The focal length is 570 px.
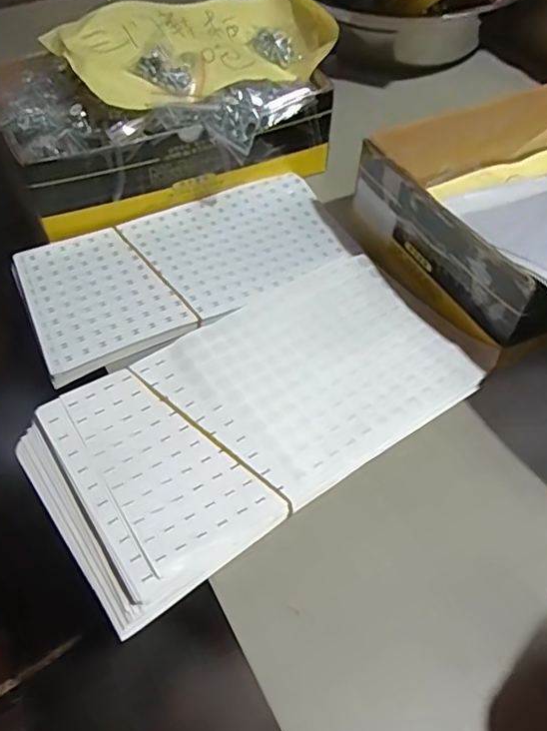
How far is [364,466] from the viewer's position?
0.320 metres

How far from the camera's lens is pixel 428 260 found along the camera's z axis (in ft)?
1.260

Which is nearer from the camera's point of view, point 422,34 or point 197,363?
point 197,363

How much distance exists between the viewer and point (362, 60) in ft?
2.049

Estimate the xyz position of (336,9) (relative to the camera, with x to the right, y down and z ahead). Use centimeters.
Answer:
(6.2, -35.8, 58.6)

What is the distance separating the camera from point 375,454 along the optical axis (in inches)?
12.64

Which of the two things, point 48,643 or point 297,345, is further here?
point 48,643

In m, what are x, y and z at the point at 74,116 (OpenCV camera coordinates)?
(-0.144, -0.180, 0.401)

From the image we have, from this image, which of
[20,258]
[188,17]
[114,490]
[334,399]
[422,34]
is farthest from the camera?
[422,34]

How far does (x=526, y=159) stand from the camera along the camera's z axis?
49.2 cm

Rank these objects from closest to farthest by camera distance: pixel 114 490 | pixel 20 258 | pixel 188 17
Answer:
1. pixel 114 490
2. pixel 20 258
3. pixel 188 17

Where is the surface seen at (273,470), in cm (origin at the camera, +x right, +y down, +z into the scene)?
(0.0, 5.6, 30.4)

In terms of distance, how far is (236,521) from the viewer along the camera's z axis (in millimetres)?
287

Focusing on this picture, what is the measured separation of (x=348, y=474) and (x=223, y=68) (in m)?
0.320

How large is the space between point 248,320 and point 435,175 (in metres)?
0.209

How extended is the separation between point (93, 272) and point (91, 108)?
12.0 cm

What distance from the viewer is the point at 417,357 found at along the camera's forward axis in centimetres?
35.7

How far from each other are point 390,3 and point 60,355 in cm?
45.9

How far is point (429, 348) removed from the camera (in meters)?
0.363

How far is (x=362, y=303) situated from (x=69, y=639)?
16.46 inches

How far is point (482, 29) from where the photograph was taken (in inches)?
25.14

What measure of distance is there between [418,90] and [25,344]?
0.646 metres

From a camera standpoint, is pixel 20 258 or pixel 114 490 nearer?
pixel 114 490
